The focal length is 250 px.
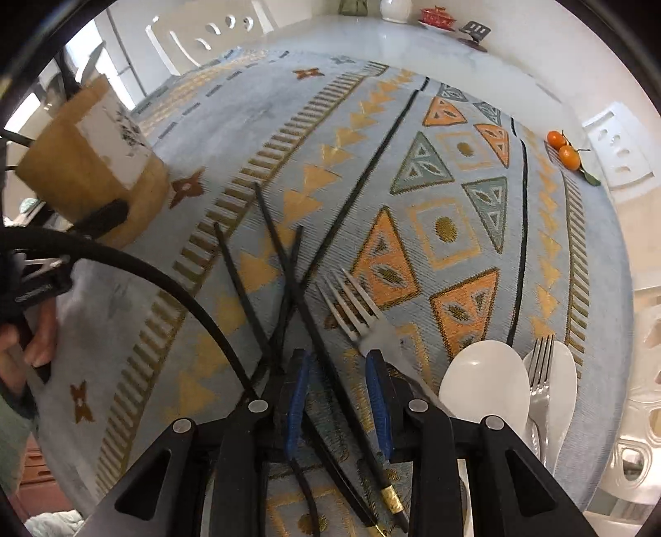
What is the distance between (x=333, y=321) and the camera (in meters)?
0.14

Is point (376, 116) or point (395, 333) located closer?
point (395, 333)

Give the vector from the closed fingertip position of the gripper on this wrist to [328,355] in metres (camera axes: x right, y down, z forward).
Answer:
(-0.003, -0.003, 0.005)

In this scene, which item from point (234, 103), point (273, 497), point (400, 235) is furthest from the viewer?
point (234, 103)

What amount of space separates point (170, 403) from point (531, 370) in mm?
225

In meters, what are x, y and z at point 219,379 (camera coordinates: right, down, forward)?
(-0.064, 0.049, 0.129)

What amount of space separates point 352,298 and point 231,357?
7.6cm

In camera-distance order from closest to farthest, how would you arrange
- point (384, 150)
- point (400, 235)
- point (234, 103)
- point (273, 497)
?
point (273, 497)
point (400, 235)
point (384, 150)
point (234, 103)

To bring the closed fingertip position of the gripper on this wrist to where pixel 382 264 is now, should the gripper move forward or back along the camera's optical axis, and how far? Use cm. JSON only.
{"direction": "forward", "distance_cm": 2.0}

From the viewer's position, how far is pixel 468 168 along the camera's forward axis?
0.573 feet

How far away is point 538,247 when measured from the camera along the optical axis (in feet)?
0.50

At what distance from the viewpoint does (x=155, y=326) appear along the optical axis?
0.450ft

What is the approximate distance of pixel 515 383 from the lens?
113 mm

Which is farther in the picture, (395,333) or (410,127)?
(410,127)

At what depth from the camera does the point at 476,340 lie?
0.441 feet

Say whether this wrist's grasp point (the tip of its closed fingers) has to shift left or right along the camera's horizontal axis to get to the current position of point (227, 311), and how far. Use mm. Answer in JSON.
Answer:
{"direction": "left", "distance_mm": 62}

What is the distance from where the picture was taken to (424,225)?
15.7 centimetres

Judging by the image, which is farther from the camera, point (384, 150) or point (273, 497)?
point (384, 150)

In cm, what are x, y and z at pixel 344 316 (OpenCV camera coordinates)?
(0.7, 1.3, 14.0)

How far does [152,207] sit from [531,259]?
0.975 ft

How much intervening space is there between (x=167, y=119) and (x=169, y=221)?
179mm

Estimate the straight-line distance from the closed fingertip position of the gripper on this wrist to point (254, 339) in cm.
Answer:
4.6

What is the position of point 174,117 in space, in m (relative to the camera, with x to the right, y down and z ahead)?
(-0.188, -0.209, 0.205)

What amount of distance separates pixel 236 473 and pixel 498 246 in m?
0.19

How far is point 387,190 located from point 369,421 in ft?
0.48

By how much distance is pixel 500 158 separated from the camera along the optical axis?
180 millimetres

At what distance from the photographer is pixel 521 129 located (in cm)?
22.0
